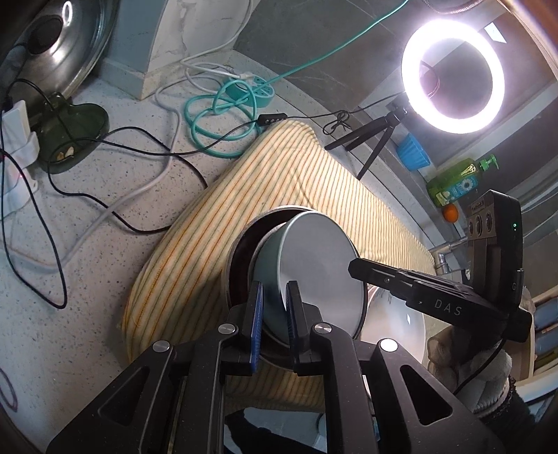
Question: Report the depth value at the pale blue bowl at column 314, row 265. Answer in inches. Digits only.
Answer: 6.7

Question: Camera distance of the spot at pixel column 285, row 56 (inches)? Digits only.
Answer: 15.7

Question: Answer this for the image: the spot at pixel column 425, row 201 closer to the camera than the spot at pixel column 151, row 296? True or false?
Answer: false

Question: Which is closer to the camera if you compare the spot at pixel column 302, row 276 and the spot at pixel column 429, row 79?
Answer: spot at pixel column 302, row 276

Question: Can you measure the pale blue bowl at column 314, row 265 to the spot at pixel column 151, row 296 (inches)? Digits only.
Answer: 5.8

Question: Find the distance between the spot at pixel column 317, row 206 and the spot at pixel column 285, row 56. Answer in inches. Digits only.
Answer: 15.8

Question: Camera distance of the spot at pixel column 347, row 222 (inches)? Digits only.
Answer: 13.4

